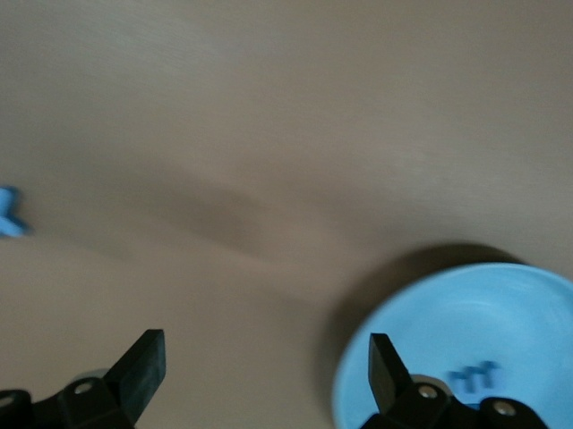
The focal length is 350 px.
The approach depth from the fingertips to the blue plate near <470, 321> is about 9 cm.
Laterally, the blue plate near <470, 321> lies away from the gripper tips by 15 cm right.
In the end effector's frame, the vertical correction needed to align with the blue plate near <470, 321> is 2 cm down.
